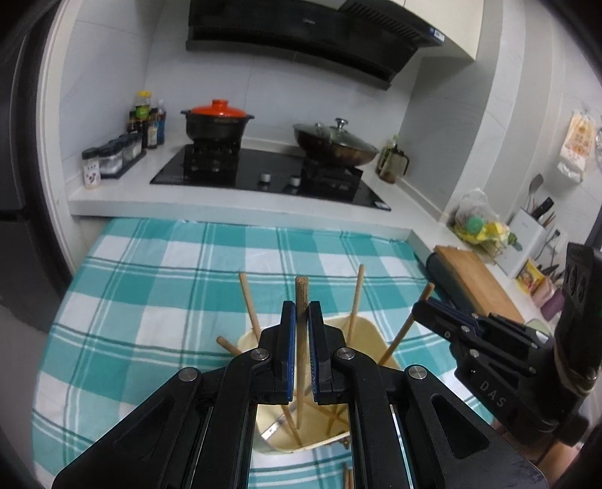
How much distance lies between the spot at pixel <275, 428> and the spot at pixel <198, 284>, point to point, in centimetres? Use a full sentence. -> distance from the spot at pixel <275, 428> to the spot at pixel <198, 284> is roughly 27.4 cm
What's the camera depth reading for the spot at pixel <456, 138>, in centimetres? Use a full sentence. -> In camera coordinates, the spot at pixel <456, 138> has a depth of 67.7 cm.
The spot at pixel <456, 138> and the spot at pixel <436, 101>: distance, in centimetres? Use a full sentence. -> The direct distance between the spot at pixel <456, 138> and the spot at pixel <436, 101> works out to 23.5 cm.
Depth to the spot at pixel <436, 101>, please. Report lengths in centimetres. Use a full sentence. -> The spot at pixel <436, 101> is at a depth of 74.3 cm.
